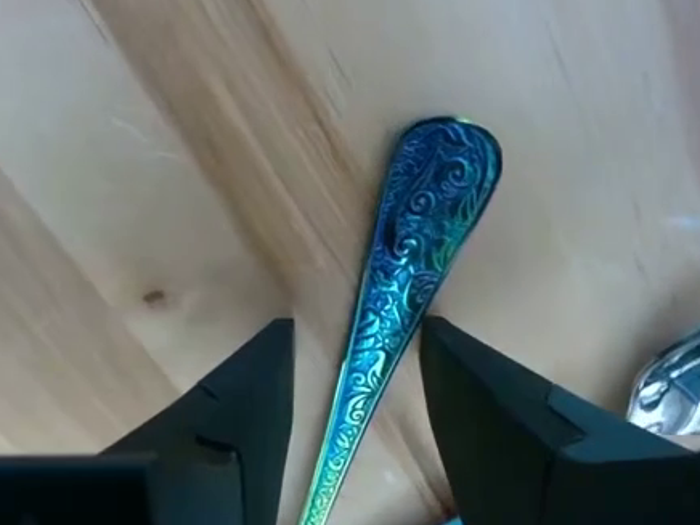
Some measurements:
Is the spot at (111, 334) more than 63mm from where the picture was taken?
yes
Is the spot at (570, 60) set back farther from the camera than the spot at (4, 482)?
yes
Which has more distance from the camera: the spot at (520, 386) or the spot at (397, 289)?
Of the two, the spot at (397, 289) and the spot at (520, 386), the farther is the spot at (397, 289).
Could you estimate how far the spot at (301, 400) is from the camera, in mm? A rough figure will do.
The distance from the camera to the spot at (301, 400) is 112mm.
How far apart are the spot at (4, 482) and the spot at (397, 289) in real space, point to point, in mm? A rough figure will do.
The spot at (4, 482) and the spot at (397, 289) are 75mm apart.
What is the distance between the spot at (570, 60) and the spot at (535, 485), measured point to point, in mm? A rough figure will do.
Going straight from the spot at (570, 60) to the spot at (535, 485) covers 66mm.
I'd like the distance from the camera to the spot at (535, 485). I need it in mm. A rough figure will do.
The spot at (535, 485) has a depth from the camera of 66mm.
